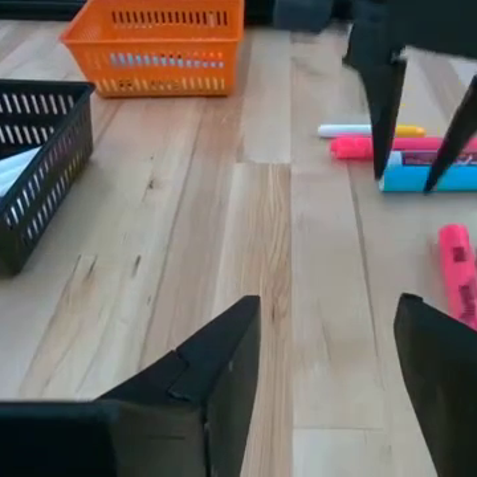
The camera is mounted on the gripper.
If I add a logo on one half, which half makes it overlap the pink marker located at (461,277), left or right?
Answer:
right
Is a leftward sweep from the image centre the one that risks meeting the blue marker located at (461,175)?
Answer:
no
